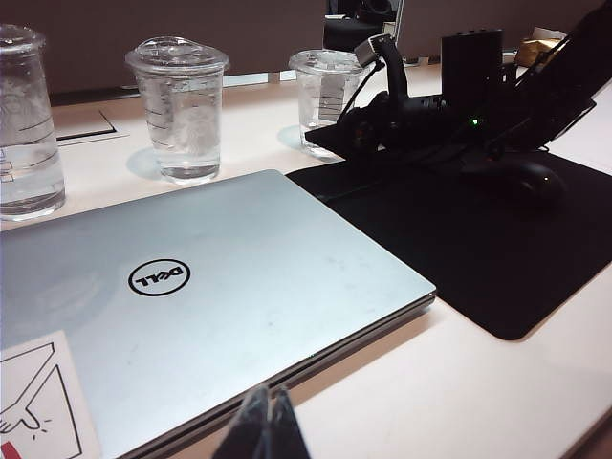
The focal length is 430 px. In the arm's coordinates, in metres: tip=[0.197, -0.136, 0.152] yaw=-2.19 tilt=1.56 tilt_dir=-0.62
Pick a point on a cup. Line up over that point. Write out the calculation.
Cup: pixel (177, 71)
Going straight down, the gripper lands: below the image
Gap right in the image ~ -0.119 m
Gap up in the image ~ 0.349 m
Image right, in the arm's axes = (cos(yaw), sin(yaw)) = (cos(-2.19), sin(-2.19)) = (-0.580, -0.814)
Image up, in the arm's axes = (-sin(yaw), cos(yaw)) = (0.814, -0.580)
Move = gap right * image right + gap up * image up = -0.119 * (-0.580, -0.814) + 0.349 * (0.814, -0.580) = (0.353, -0.106) m
Target = tip + move = (0.197, -0.136) + (0.353, -0.106) = (0.550, -0.242) m
Distance to move = sqrt(0.353**2 + (-0.106)**2) = 0.369 m
Lined up before moving (within 0.02 m)? 0.369 >= 0.02, so no
